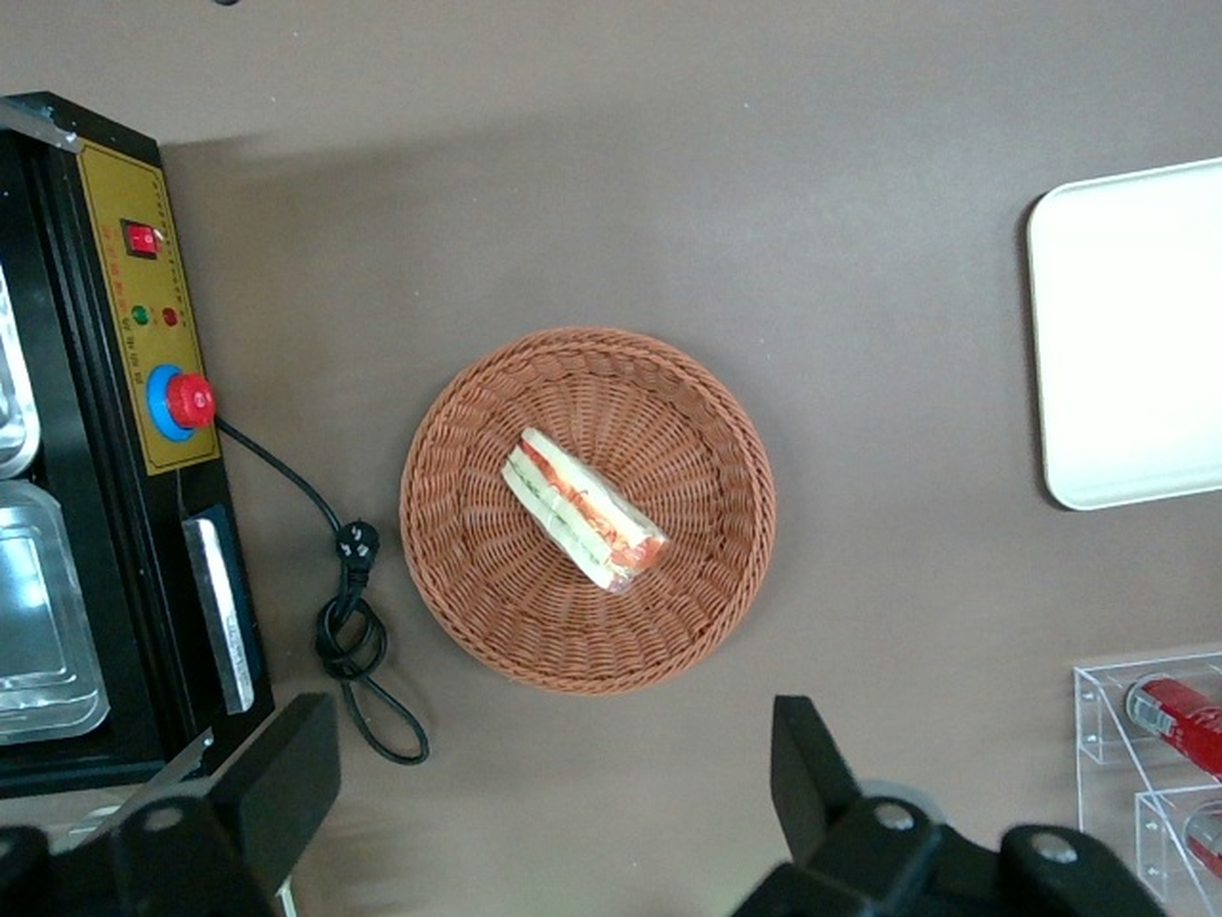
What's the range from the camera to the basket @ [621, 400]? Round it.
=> Depth: 24 inches.
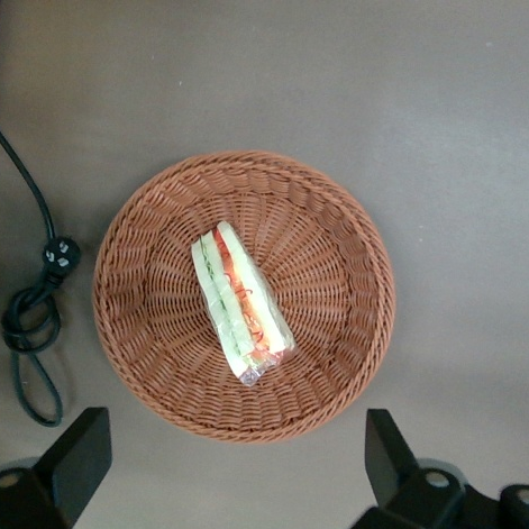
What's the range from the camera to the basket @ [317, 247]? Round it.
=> Depth: 18 inches.
